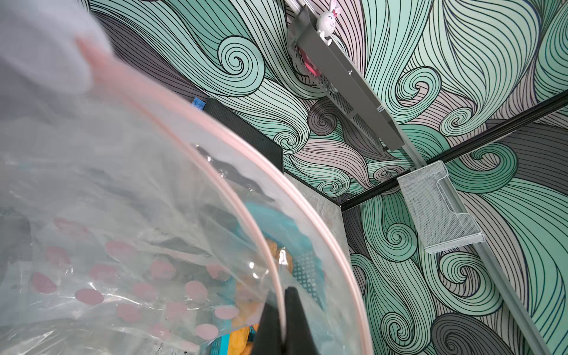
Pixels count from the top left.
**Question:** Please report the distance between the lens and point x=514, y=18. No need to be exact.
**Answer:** about 470 millimeters

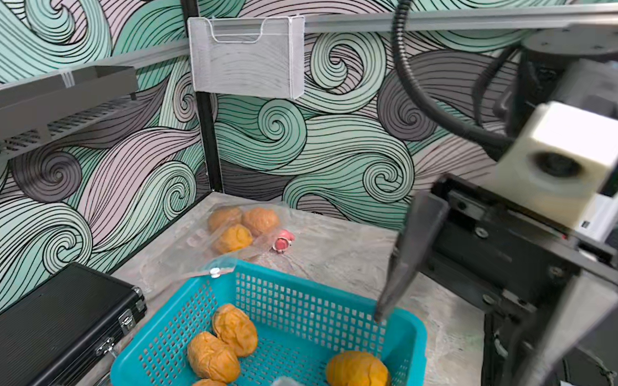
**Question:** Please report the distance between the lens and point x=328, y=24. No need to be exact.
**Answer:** about 756 millimeters

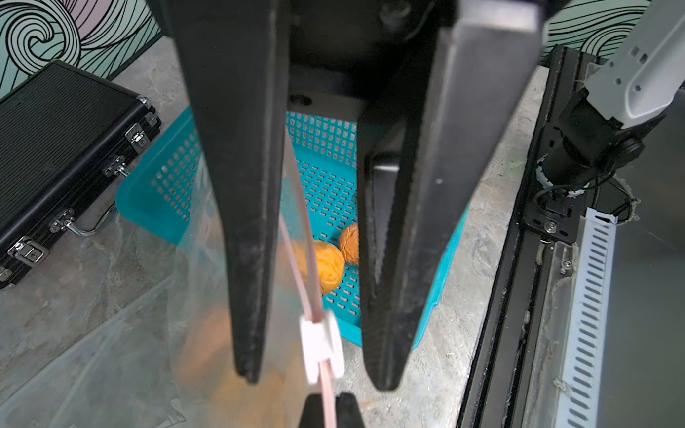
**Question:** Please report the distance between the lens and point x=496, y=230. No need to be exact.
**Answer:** about 473 millimeters

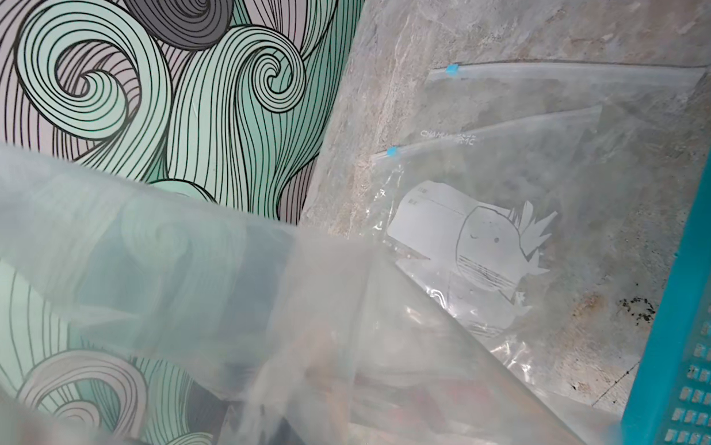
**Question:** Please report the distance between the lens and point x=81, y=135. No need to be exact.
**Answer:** about 488 millimeters

